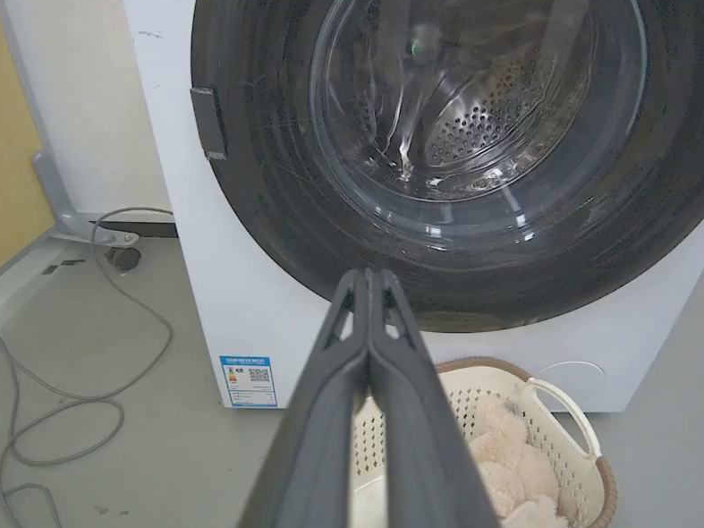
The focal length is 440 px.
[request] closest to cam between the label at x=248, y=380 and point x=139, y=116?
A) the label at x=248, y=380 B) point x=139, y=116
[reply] A
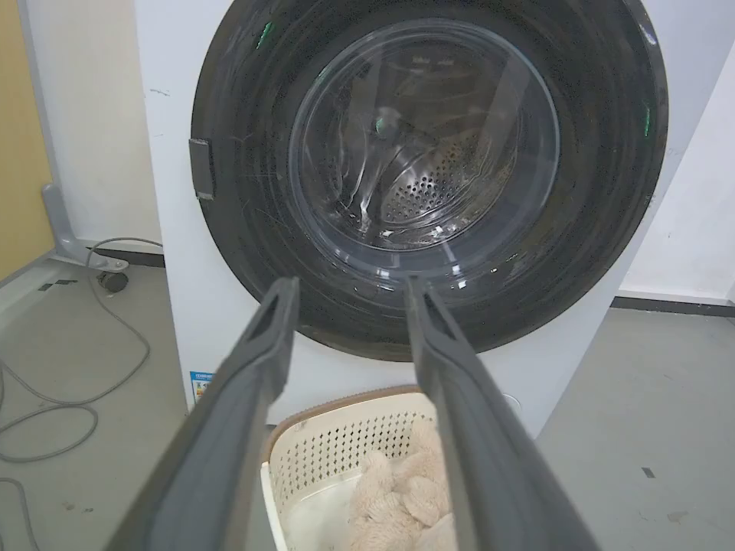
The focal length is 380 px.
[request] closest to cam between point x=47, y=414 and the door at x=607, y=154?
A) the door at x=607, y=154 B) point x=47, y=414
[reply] A
